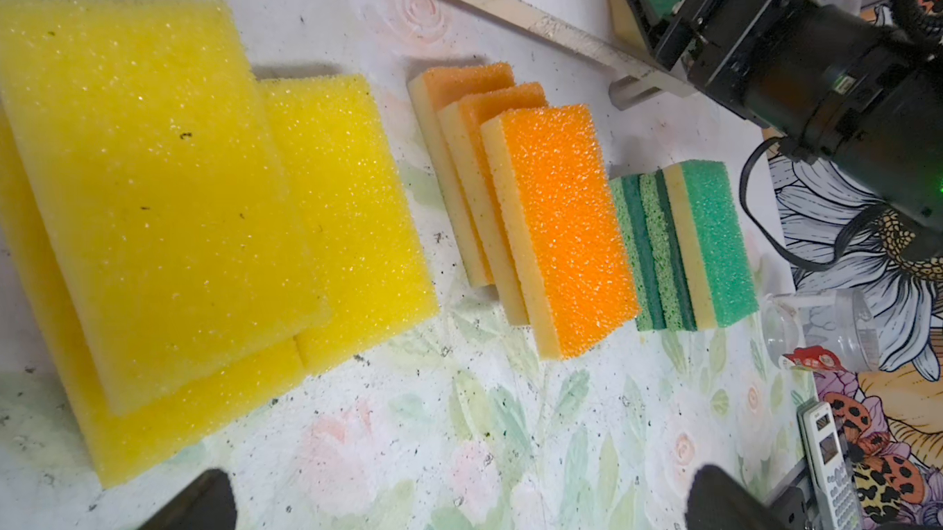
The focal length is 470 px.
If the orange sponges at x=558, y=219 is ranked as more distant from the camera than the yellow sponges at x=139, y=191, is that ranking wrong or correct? correct
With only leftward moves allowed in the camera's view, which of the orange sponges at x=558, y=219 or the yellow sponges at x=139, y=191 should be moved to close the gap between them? the orange sponges
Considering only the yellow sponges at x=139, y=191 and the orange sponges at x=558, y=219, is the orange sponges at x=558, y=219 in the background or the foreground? the background
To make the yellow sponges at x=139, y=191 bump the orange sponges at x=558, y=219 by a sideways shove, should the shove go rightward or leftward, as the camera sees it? rightward
